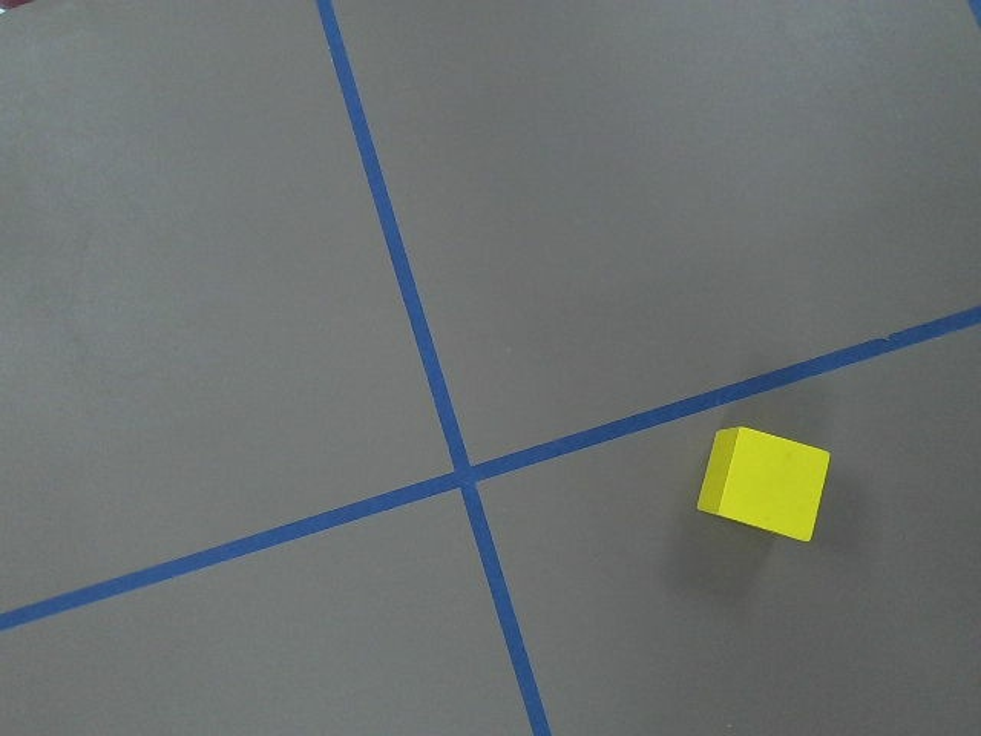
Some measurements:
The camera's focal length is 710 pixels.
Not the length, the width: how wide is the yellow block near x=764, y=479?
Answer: Best guess: 6.1 cm.
